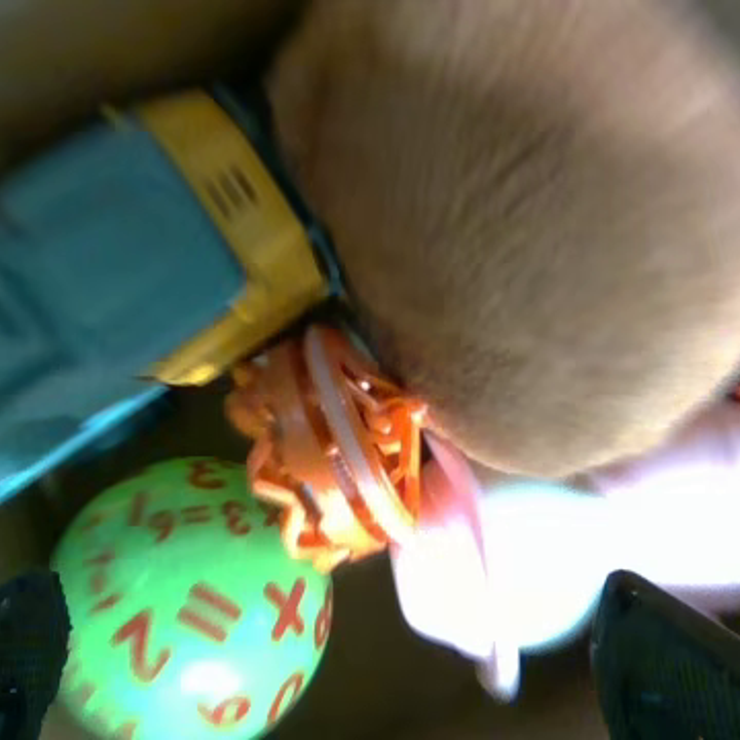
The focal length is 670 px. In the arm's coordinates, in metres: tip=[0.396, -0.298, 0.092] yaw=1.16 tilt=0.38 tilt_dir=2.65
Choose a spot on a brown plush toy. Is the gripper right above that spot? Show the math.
Brown plush toy: pixel (529, 140)
Going straight down, the gripper lands at: (306, 539)
Offset right in the image ≈ 0.030 m
Offset up in the image ≈ 0.066 m
Image right, in the arm's axes = (cos(yaw), sin(yaw)) = (cos(1.16), sin(1.16)) = (0.399, 0.917)
Image up, in the arm's axes = (-sin(yaw), cos(yaw)) = (-0.917, 0.399)
Move = offset right * image right + offset up * image up = 0.030 * (0.399, 0.917) + 0.066 * (-0.917, 0.399) = (-0.049, 0.054) m
Target = tip + move = (0.396, -0.298) + (-0.049, 0.054) = (0.347, -0.244) m
Distance to move = sqrt((-0.049)^2 + 0.054^2) = 0.073 m
Lined up (within 0.02 m)? 0.073 >= 0.02, so no
